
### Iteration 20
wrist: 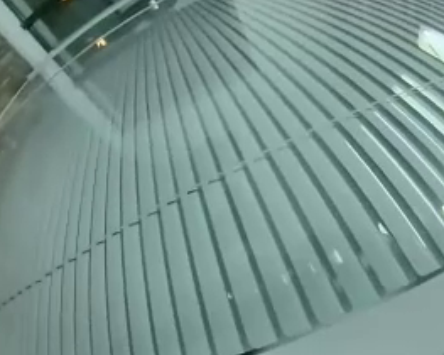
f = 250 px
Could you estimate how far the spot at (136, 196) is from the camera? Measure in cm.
27

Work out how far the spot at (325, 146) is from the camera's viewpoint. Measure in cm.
21

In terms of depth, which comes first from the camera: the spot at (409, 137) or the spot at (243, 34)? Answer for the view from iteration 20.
spot at (409, 137)

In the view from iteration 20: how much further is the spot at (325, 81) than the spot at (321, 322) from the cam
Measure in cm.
15


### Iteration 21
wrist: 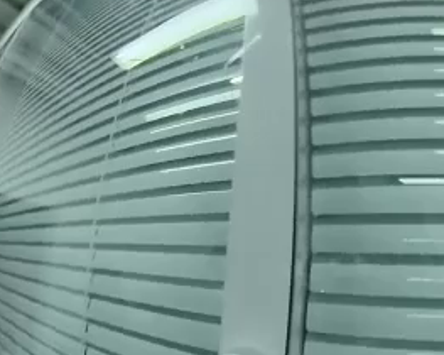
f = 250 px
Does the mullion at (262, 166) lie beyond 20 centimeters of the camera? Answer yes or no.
no

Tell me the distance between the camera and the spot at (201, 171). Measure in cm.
19

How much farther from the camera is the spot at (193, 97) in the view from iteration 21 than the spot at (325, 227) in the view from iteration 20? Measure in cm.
6

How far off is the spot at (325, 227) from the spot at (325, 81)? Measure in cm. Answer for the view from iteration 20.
18

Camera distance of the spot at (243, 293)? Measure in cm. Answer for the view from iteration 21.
11

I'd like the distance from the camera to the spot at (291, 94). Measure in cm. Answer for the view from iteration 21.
14

